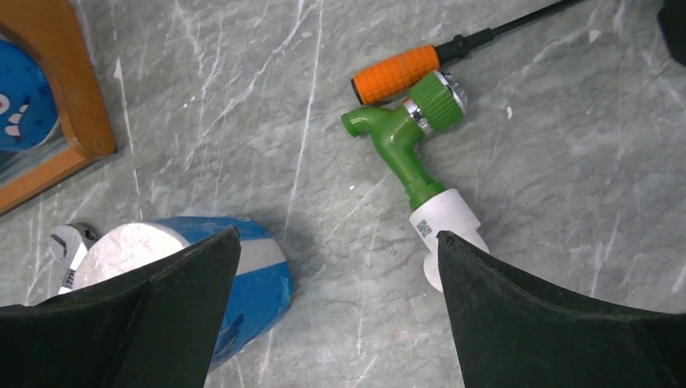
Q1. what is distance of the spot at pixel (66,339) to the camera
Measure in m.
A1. 0.060 m

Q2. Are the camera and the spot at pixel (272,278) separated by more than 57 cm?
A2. nope

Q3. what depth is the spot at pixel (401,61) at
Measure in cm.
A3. 25.2 cm

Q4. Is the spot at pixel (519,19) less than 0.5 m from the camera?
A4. yep

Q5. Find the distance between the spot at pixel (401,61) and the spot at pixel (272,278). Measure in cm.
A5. 18.4 cm

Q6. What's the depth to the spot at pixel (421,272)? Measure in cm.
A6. 26.7 cm

